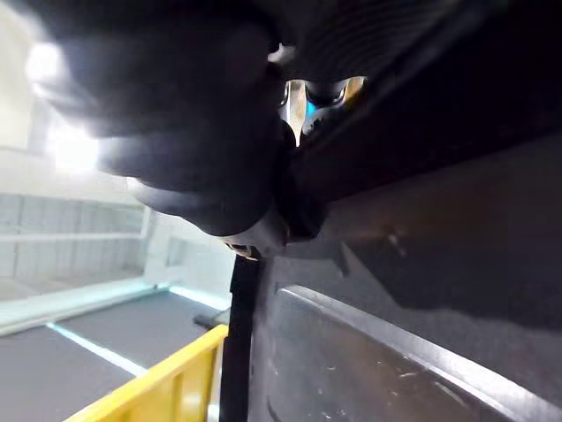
As for the surface at 337,359 and the surface at 154,190, the farther away is the surface at 337,359.
Seen from the camera, the surface at 273,234 lies further off than the surface at 474,335 by about 0.029 m.
Measured from the camera, the surface at 497,182 is 0.048 m away.
